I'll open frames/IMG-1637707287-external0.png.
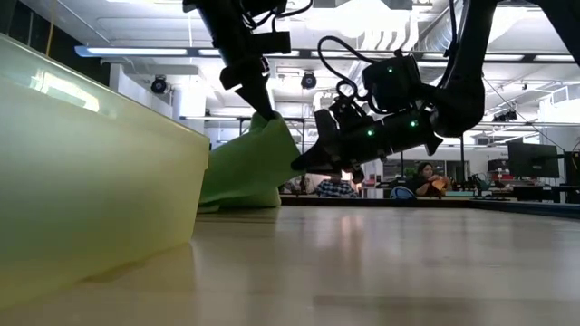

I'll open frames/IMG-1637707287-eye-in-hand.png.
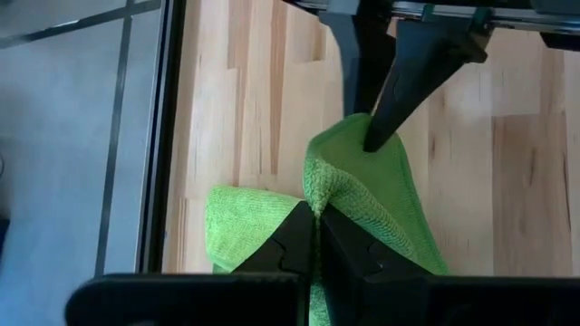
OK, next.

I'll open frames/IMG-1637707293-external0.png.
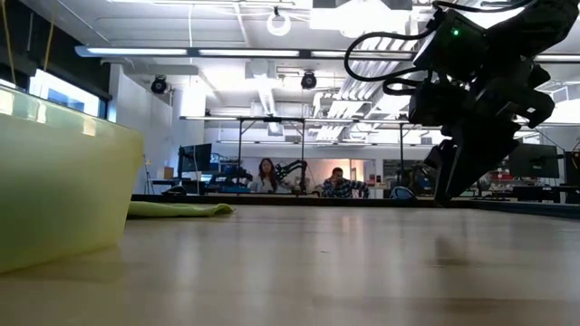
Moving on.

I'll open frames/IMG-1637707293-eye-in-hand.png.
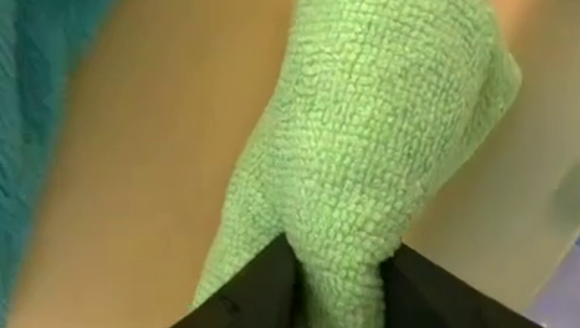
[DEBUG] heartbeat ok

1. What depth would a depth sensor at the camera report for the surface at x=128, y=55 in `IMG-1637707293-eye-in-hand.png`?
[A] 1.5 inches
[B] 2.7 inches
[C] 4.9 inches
[C]
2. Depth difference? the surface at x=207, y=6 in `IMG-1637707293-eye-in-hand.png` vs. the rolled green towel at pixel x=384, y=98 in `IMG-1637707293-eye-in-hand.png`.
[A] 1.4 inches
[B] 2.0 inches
[A]
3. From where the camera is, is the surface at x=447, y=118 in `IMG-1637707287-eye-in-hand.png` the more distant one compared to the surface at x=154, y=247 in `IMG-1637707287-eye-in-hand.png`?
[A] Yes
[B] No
[B]
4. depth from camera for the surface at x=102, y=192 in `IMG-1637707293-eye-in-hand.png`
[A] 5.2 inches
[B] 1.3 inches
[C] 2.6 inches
[A]
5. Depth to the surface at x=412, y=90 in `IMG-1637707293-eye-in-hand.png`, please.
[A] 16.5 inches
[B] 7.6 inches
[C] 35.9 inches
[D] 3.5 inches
[D]
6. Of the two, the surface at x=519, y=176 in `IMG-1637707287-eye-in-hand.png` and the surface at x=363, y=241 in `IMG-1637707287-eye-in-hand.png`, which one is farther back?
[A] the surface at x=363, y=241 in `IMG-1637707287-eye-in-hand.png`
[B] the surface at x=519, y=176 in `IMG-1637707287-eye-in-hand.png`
[B]
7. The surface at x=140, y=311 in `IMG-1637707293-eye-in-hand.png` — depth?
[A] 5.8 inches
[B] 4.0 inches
[A]
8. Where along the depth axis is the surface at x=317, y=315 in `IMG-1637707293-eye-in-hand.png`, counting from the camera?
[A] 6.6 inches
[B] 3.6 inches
[B]
